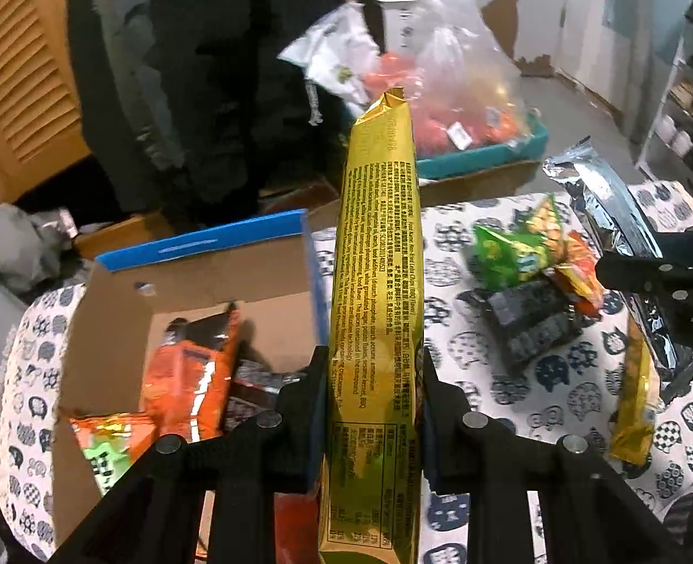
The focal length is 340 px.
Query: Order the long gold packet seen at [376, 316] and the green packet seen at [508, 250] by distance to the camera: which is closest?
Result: The long gold packet is nearer the lens.
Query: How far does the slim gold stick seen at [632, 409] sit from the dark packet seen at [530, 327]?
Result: Close to 14.0 centimeters.
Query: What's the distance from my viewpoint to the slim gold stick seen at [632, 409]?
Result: 21.3 centimeters.
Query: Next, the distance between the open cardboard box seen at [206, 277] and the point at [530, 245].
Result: I'd say 32.0 centimeters.
